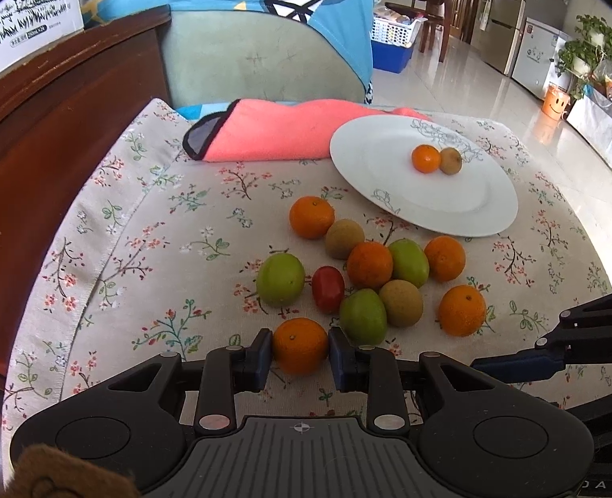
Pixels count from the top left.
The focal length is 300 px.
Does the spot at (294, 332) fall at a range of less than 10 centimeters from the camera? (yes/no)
No.

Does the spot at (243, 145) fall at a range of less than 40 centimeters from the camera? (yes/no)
Yes.

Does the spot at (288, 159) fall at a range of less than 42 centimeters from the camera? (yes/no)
Yes.

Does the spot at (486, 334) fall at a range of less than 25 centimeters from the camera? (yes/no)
Yes.

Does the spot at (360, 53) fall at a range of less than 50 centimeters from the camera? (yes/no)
Yes.

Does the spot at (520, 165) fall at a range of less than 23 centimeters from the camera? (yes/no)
No.

